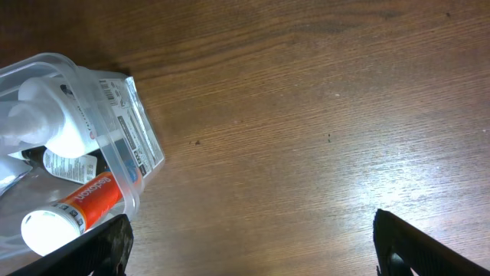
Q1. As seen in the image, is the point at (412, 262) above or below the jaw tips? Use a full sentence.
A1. The point at (412, 262) appears below the jaw tips in the image.

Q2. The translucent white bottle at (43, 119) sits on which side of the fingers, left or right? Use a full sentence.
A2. With respect to the fingers, the translucent white bottle at (43, 119) is located on the left.

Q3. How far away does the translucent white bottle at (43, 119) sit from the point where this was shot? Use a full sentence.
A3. The translucent white bottle at (43, 119) has a depth from the camera of 15.8 centimetres.

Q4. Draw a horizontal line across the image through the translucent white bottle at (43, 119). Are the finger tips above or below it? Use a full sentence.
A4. In the image, the finger tips are below the translucent white bottle at (43, 119).

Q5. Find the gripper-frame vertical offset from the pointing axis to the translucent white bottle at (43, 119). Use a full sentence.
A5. The up/down offset of the translucent white bottle at (43, 119) from the tool axis, in the gripper's frame, is 1.6 centimetres up.

